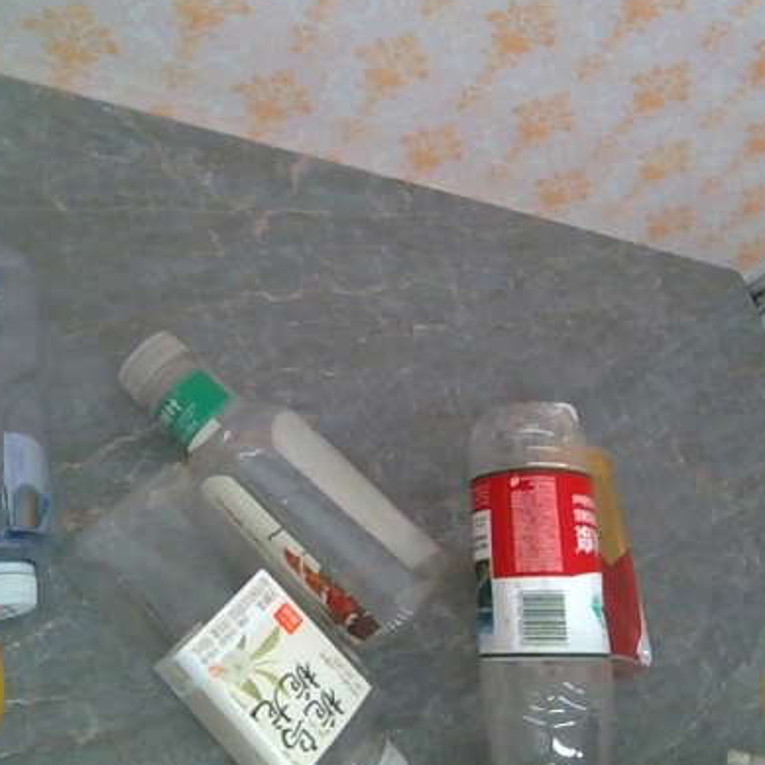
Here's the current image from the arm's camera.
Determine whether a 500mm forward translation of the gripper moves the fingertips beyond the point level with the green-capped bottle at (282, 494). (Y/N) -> Y
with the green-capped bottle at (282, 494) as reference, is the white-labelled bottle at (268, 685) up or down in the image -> down
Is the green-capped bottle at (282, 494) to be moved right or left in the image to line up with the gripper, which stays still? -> right
